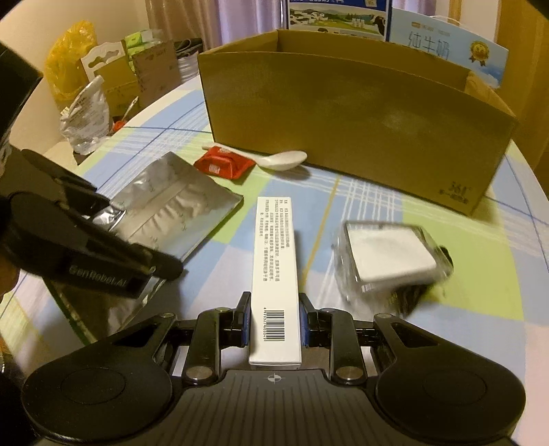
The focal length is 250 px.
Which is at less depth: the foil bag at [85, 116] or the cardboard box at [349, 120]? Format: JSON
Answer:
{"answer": "cardboard box"}
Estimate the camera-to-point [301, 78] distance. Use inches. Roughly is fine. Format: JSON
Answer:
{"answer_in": 8}
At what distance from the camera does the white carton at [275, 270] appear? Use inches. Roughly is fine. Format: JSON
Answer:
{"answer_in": 5}
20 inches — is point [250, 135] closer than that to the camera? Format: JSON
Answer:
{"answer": true}
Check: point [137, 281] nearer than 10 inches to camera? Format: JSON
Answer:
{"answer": true}
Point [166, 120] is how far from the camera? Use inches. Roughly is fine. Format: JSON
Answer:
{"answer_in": 16}
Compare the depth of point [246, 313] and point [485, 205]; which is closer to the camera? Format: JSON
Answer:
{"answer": "point [246, 313]"}
